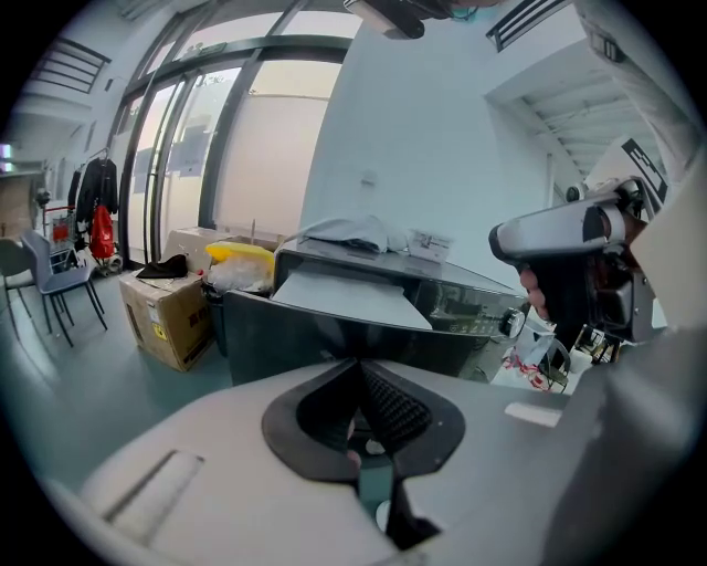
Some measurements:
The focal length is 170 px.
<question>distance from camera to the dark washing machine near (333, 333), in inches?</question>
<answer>4.5 inches</answer>
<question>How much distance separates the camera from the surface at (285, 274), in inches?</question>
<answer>8.8 inches</answer>
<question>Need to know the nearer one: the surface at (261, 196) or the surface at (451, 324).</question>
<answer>the surface at (451, 324)</answer>
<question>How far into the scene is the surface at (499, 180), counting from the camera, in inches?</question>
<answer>39.8 inches</answer>
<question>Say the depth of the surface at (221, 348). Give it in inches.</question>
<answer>31.8 inches</answer>
